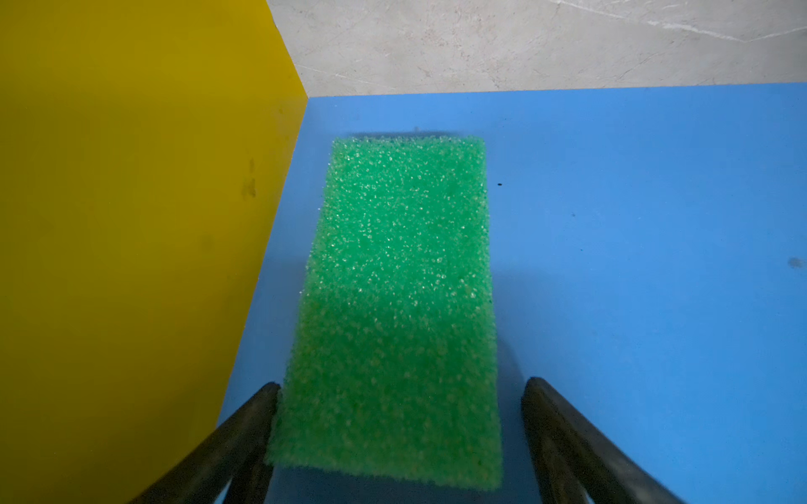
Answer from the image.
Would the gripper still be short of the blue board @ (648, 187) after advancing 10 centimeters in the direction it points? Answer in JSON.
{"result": false}
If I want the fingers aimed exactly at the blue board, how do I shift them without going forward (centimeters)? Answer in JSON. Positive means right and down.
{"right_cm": 11.3, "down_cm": -5.0}
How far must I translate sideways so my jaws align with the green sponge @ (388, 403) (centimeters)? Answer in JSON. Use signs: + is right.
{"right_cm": -0.4}
